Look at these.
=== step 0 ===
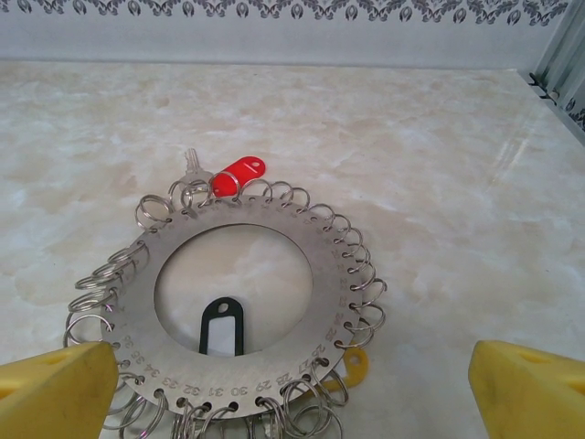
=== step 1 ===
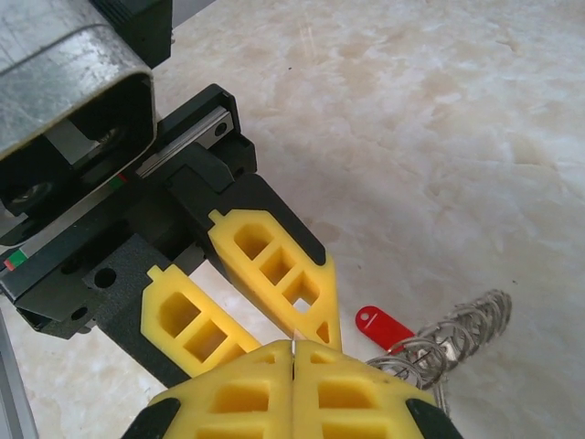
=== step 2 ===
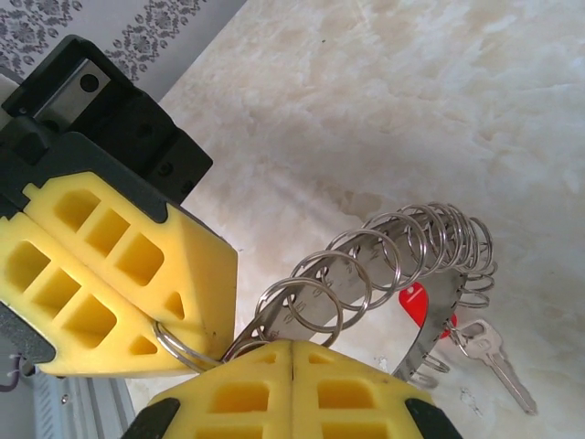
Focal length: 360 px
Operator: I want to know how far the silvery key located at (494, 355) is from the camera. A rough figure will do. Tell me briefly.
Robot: Approximately 0.20m.
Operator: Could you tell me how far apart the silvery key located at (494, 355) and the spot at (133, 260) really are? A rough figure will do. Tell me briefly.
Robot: Straight line: 0.20m.
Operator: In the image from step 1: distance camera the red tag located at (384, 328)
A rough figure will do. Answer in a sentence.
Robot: It's 0.26m away.
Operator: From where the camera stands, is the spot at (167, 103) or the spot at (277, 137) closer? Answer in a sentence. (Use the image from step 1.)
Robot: The spot at (277, 137) is nearer the lens.
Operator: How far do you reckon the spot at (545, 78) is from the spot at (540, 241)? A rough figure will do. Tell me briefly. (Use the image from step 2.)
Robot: Looks like 0.14m.
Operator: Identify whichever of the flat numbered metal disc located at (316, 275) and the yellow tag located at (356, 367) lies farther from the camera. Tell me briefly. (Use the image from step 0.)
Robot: the flat numbered metal disc
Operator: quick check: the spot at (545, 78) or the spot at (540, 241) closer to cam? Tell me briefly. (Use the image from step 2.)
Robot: Going with the spot at (540, 241).
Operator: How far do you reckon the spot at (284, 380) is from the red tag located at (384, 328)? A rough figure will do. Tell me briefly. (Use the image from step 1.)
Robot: About 0.21m apart.
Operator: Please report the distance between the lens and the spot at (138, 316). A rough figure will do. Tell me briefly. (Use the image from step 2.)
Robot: 0.09m.
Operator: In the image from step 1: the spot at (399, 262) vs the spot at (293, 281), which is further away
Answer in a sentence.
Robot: The more distant is the spot at (399, 262).
